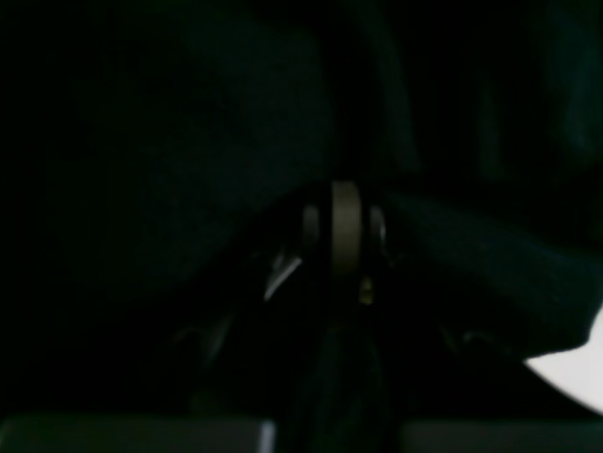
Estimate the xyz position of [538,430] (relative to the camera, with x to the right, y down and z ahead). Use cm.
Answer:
(2.9, 2.5, 3.8)

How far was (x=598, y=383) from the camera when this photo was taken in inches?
6.24

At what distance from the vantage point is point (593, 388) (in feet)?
0.518

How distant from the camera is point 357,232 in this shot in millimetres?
96

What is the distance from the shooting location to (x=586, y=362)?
15.5 centimetres

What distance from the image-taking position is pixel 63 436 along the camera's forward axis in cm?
4.2

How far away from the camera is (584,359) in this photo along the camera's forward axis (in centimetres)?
15.5

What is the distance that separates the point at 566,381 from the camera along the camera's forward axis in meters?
0.152

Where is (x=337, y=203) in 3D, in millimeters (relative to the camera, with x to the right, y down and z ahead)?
(10, -7, 98)

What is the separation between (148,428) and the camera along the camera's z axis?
42 mm

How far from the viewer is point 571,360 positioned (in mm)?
152
